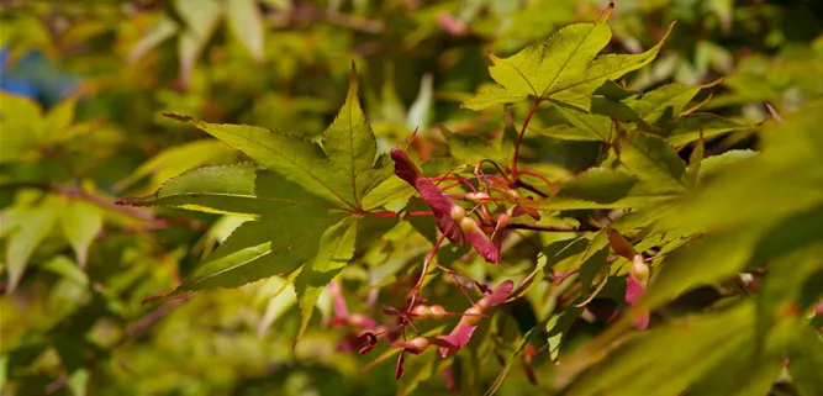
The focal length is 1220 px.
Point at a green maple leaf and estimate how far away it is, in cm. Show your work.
Pixel: (283, 202)
Edge pixels: (162, 296), (384, 156)
Size in pixels = sqrt((384 - 162)^2 + (296 - 156)^2) = 262 px
Real size: about 6.6 cm
Distance = focal length * real size / size in pixels = 1220 * 6.6 / 262 = 30.7 cm
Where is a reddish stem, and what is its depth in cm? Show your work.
Pixel: (521, 138)
Edge pixels: (515, 181), (534, 99)
Size in pixels = sqrt((534 - 515)^2 + (181 - 99)^2) = 84 px
Real size: about 2.3 cm
Distance = focal length * real size / size in pixels = 1220 * 2.3 / 84 = 33.4 cm
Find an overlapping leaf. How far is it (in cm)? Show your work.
Pixel: (562, 68)
Edge pixels: (463, 105), (668, 33)
Size in pixels = sqrt((668 - 463)^2 + (105 - 33)^2) = 217 px
Real size: about 5.4 cm
Distance = focal length * real size / size in pixels = 1220 * 5.4 / 217 = 30.4 cm
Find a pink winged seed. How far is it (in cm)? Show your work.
Pixel: (468, 328)
Edge pixels: (441, 353), (512, 281)
Size in pixels = sqrt((512 - 441)^2 + (353 - 281)^2) = 101 px
Real size: about 2.5 cm
Distance = focal length * real size / size in pixels = 1220 * 2.5 / 101 = 30.2 cm
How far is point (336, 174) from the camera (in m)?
0.306
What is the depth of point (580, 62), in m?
0.304
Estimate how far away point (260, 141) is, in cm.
29.9
